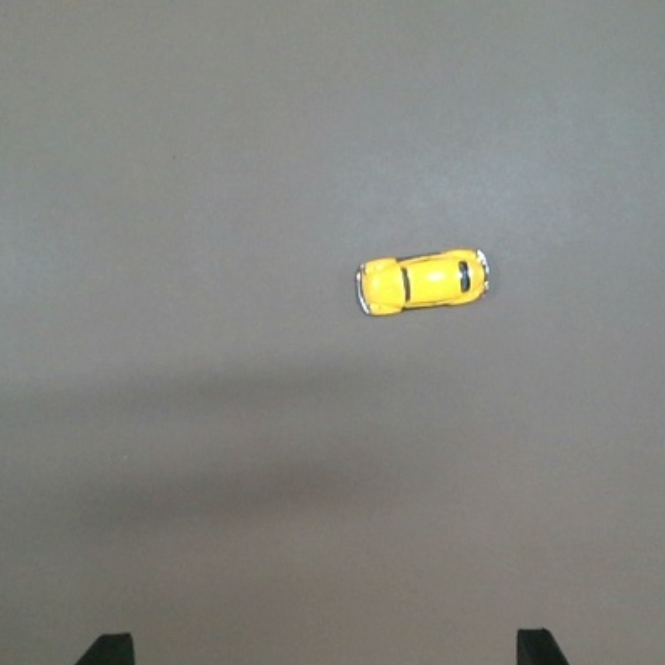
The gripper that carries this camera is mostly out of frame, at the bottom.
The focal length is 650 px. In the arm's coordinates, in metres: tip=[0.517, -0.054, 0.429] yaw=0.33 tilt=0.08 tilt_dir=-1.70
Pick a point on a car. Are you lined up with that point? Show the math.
Car: pixel (394, 285)
Going straight down, the gripper lands at: (371, 378)
Gap right in the picture ≈ 0.021 m
Gap up in the picture ≈ 0.084 m
Picture right, in the arm's axes = (cos(yaw), sin(yaw)) = (cos(0.33), sin(0.33)) = (0.946, 0.324)
Picture up, in the arm's axes = (-sin(yaw), cos(yaw)) = (-0.324, 0.946)
Move = gap right · picture right + gap up · picture up = 0.021 · (0.946, 0.324) + 0.084 · (-0.324, 0.946) = (-0.007, 0.086) m
Target = tip + move = (0.517, -0.054) + (-0.007, 0.086) = (0.510, 0.032) m
Length of the move = √((-0.007)² + 0.086²) = 0.086 m
Lined up (within 0.02 m)? 0.086 ≥ 0.02, so no
